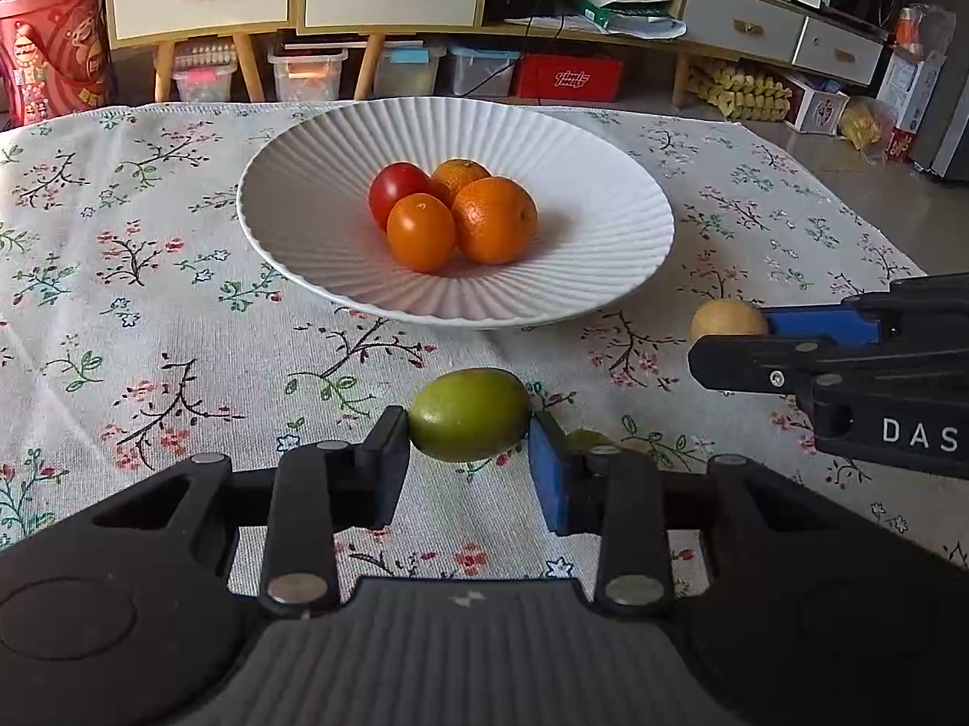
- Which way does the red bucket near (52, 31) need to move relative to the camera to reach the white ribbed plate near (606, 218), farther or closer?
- closer
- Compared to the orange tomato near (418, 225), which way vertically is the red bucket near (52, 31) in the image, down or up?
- up
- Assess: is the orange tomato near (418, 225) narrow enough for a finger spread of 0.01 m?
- no
